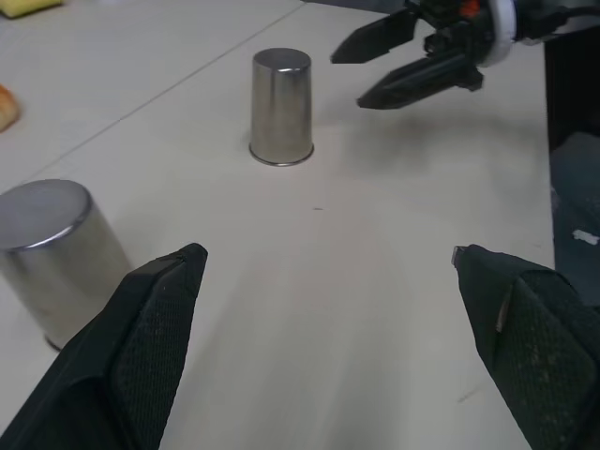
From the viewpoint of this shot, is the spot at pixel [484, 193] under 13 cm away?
no

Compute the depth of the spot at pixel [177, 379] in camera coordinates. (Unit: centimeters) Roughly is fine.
8 cm, roughly.

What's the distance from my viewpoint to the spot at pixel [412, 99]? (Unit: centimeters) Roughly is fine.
Roughly 24 cm from the viewpoint.

